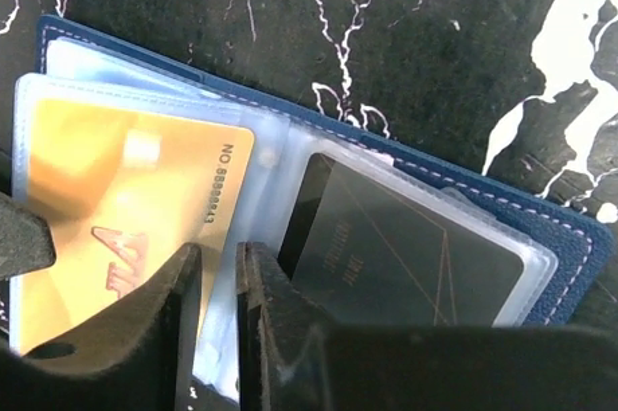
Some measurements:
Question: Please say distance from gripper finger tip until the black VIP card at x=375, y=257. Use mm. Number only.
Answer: 44

